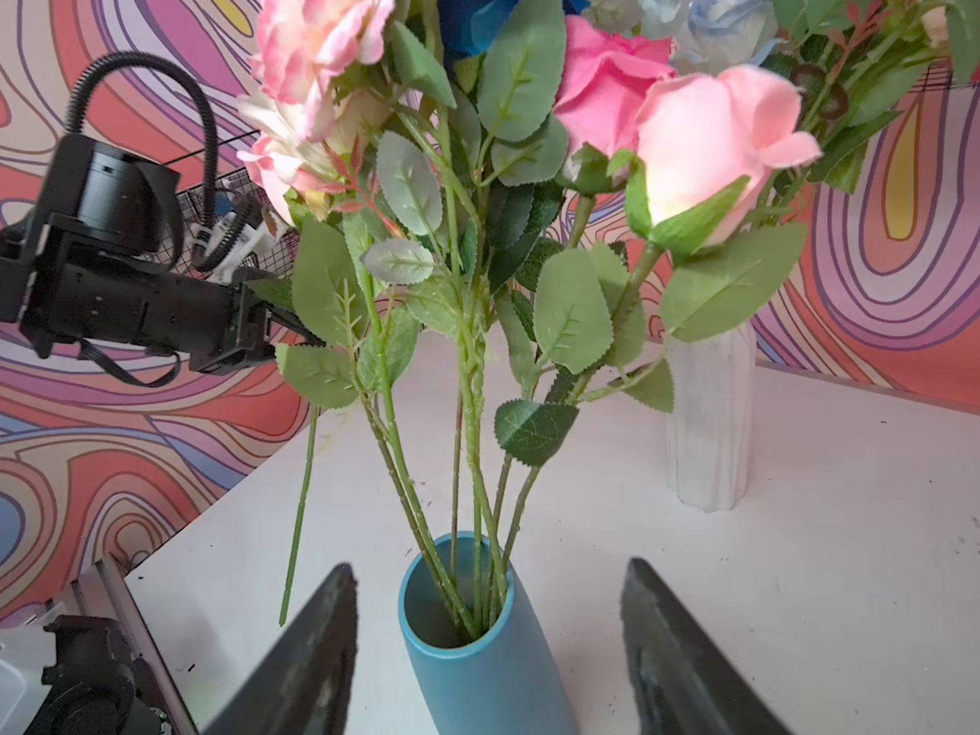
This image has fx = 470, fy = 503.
Question: If the camera moved only as far as the white vase is away, would it still fall short of the pink rose @ x=720, y=133?
Answer: No

Question: If the white vase were pushed sideways toward the image's nearest edge, would it go right or left?
Answer: Right

Question: A scan reads the image's pixels row by row starting from the top. Which does it reach first, the white vase or the pink rose @ x=720, y=133?
Answer: The pink rose

Question: If a sensor reports each object's distance from the lens in meters, which reading would be lower, the white vase or the pink rose @ x=720, y=133?
Answer: The pink rose

Question: If you stood in front of the camera, facing it, which way, right or left, would you turn your head to look straight at the white vase?
Answer: Left

